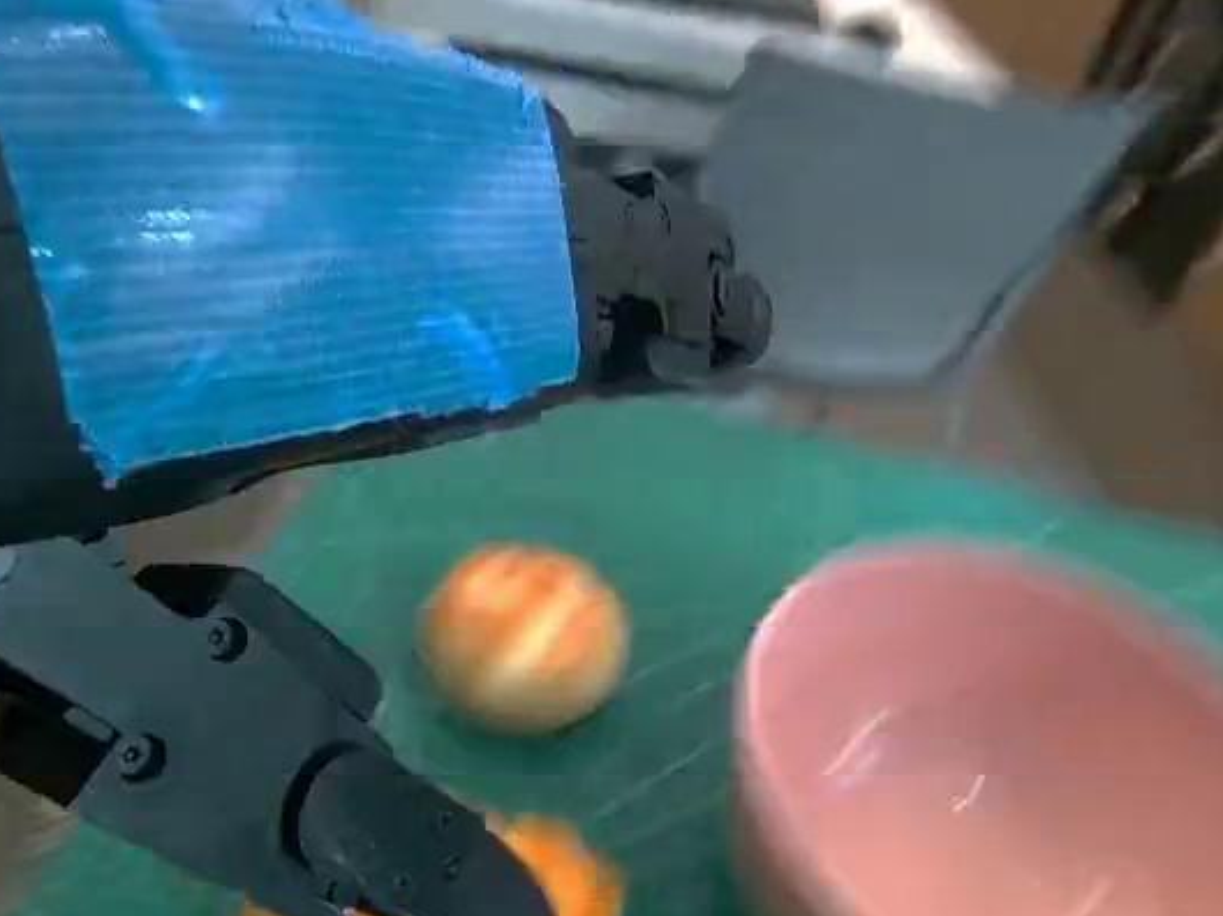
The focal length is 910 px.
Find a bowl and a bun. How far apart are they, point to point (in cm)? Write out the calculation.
Bowl: at (1034, 806), depth ≈ 34.0 cm
Bun: at (523, 637), depth ≈ 33.0 cm
Gap across the image ≈ 20.2 cm
Depth gap = 34.0 − 33.0 = 1.0 cm
Total distance = √(gap across the image² + depth gap²) = √(20.2² + 1.0²) = 20.2 cm
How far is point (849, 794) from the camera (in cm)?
33.8
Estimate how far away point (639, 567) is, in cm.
42.9
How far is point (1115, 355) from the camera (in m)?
2.12
